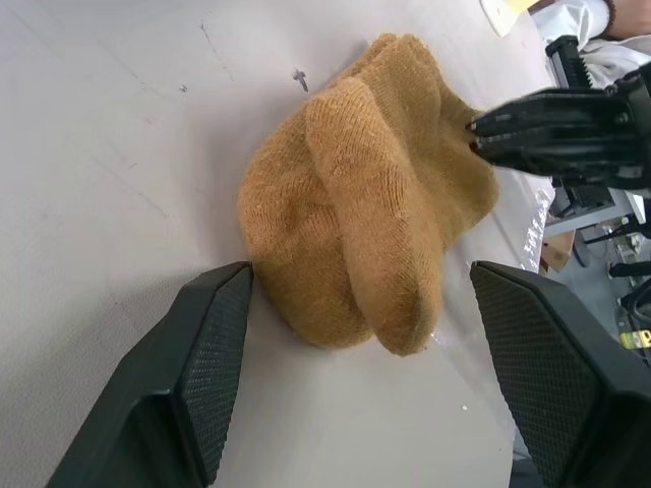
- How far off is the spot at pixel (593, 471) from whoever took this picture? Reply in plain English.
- The distance from the camera to the spot at pixel (593, 471) is 60 mm.
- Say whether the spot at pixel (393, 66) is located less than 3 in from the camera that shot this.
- No.
